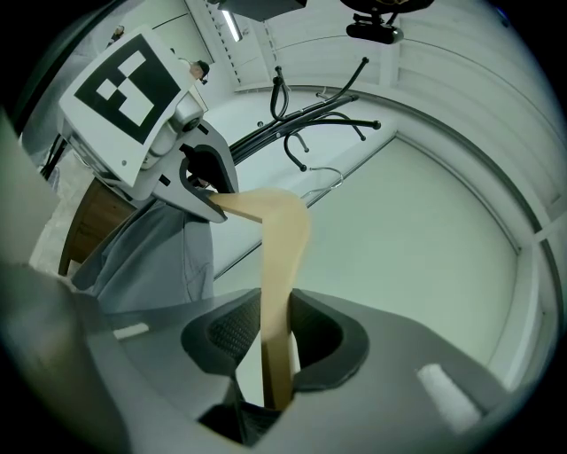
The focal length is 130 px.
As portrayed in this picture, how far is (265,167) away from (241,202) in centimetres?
61.6

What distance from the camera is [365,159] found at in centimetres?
80.3

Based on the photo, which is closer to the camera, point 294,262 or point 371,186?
point 294,262

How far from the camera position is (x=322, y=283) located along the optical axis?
0.561 meters

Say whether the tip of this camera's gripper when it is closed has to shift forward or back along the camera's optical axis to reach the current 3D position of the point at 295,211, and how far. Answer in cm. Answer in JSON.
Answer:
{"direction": "forward", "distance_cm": 2.8}

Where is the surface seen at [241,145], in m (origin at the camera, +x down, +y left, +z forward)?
(-0.196, 0.105, 0.302)

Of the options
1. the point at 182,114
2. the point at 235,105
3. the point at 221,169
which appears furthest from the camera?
the point at 235,105

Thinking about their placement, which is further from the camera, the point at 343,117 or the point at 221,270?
the point at 221,270

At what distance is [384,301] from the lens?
1.491 ft

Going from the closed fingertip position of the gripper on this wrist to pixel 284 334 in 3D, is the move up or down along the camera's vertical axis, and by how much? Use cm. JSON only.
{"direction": "down", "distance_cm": 3.4}

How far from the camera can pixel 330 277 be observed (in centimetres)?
56.6

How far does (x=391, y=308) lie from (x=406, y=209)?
0.535 metres

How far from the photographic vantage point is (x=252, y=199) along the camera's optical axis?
151 mm

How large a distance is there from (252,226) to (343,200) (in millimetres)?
523

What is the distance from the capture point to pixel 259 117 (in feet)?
4.061

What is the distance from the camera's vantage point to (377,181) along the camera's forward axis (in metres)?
0.728

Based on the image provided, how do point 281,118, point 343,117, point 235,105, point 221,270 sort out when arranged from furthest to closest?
1. point 235,105
2. point 221,270
3. point 343,117
4. point 281,118

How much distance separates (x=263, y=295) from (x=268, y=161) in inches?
29.14

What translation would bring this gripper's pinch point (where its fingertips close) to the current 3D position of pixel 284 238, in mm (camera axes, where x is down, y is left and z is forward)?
(-39, -9, 16)

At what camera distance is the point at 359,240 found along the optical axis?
0.606 metres

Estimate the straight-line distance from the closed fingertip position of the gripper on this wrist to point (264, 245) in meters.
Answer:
0.038

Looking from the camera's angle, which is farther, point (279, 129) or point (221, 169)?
point (279, 129)

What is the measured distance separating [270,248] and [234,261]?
0.643m

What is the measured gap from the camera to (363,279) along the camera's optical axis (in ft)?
1.718

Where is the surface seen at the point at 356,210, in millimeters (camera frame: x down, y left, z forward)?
(-71, -404, 677)

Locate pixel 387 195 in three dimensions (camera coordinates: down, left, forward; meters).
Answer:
(-0.168, -0.625, 0.671)

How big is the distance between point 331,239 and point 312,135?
2.204ft
